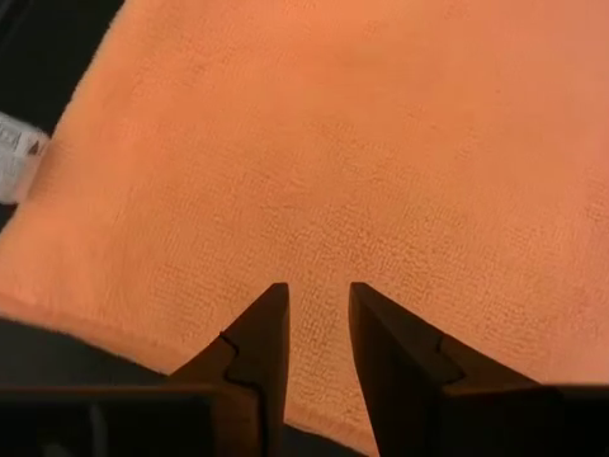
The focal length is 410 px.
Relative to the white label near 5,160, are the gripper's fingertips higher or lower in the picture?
lower
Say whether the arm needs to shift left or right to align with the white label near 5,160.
left
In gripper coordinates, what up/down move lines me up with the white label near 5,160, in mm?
33 up
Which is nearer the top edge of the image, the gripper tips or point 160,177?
point 160,177
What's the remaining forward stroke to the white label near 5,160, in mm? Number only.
32
